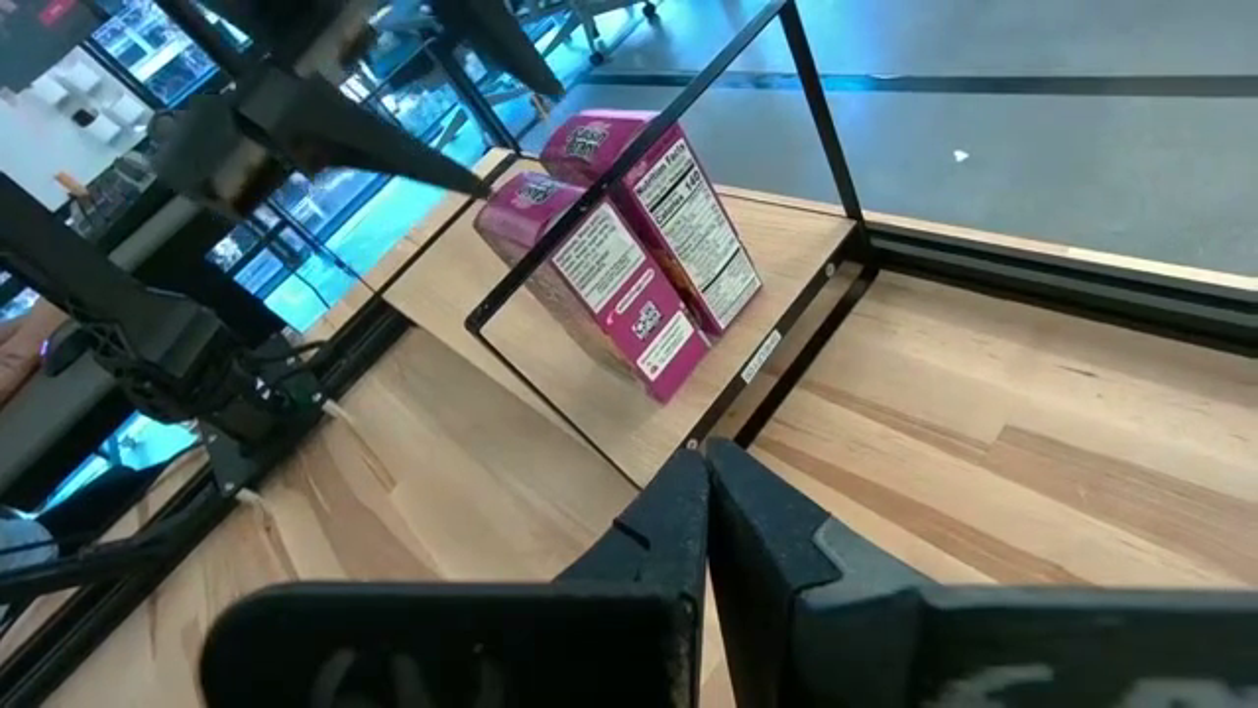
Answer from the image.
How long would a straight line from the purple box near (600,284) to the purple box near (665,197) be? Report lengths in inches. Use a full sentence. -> The estimated distance from the purple box near (665,197) to the purple box near (600,284) is 2.0 in.
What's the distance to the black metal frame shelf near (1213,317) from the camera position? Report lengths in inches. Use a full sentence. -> The range from the camera to the black metal frame shelf near (1213,317) is 10.8 in.
